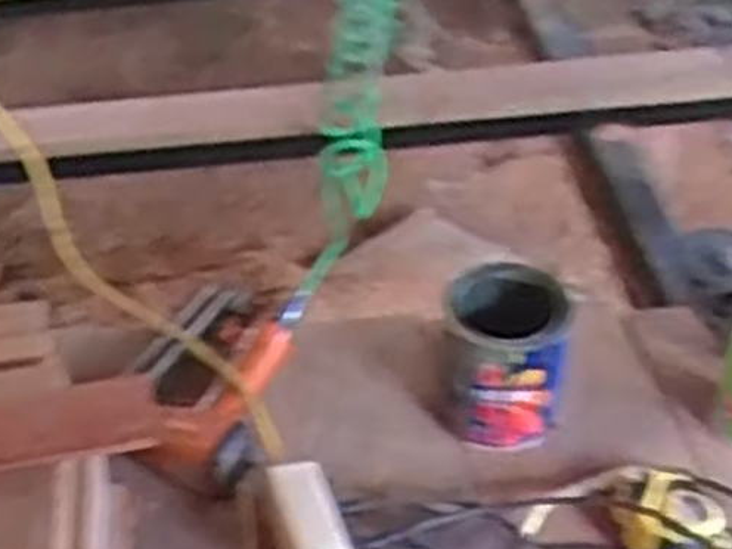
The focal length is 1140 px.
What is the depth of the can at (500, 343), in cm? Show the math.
Edges: (507, 260), (507, 449)
True span: about 16.8 cm
Apparent span = 449 - 260 = 189 px
Depth = focal length * true span / apparent span = 1140 * 16.8 / 189 = 101.3 cm
